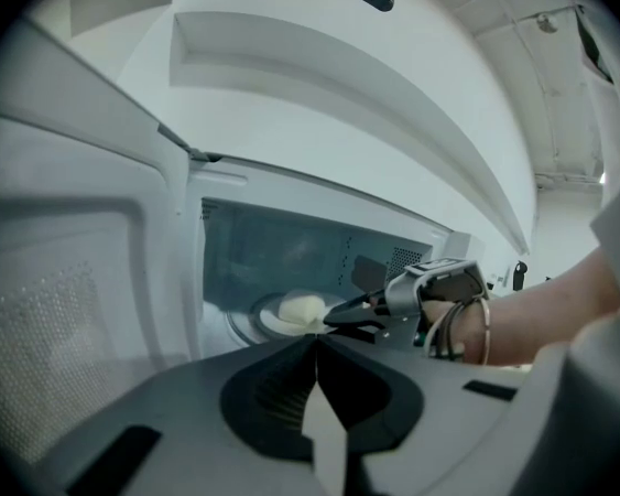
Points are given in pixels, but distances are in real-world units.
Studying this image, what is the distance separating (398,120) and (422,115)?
0.308ft

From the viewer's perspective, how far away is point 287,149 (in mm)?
416

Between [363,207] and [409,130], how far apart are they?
0.661 m

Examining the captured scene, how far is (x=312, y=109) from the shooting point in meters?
0.409

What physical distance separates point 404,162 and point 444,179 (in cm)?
29.8

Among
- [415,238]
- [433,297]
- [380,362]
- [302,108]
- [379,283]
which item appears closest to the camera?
[380,362]

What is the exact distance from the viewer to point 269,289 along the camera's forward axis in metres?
0.371

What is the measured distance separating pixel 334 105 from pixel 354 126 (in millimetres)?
91

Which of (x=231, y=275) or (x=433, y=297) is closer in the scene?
(x=433, y=297)

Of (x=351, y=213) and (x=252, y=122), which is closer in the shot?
(x=351, y=213)

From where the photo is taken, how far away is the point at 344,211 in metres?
0.146

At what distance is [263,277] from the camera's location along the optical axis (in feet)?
1.258

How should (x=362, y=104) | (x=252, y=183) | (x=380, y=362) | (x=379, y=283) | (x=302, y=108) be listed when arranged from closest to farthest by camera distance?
(x=380, y=362) → (x=252, y=183) → (x=379, y=283) → (x=302, y=108) → (x=362, y=104)

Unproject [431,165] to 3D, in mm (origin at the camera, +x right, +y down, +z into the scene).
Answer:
(527, -369, 588)

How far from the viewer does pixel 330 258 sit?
1.425 ft

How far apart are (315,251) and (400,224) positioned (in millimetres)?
265

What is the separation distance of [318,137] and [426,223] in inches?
15.72

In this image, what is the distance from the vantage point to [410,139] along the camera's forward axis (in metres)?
0.529

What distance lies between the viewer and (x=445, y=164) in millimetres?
619

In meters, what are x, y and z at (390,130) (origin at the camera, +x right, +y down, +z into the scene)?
(0.286, -0.432, 0.497)

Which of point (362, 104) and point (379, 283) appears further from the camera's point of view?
point (362, 104)

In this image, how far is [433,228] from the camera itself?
19.5cm

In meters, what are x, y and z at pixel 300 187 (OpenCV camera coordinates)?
(-0.008, -0.048, 0.130)
